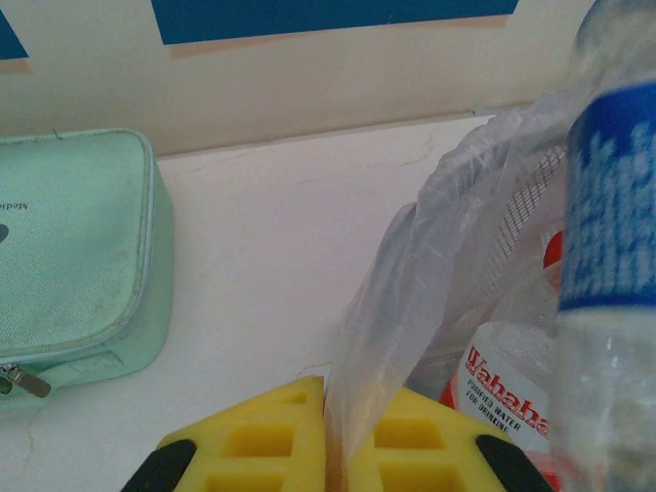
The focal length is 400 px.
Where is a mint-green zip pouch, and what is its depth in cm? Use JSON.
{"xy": [87, 209], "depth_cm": 34.0}
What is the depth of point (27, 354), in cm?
27.3
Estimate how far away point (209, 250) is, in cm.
42.8
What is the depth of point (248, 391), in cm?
35.4
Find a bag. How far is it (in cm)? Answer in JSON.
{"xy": [445, 251], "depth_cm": 9.0}
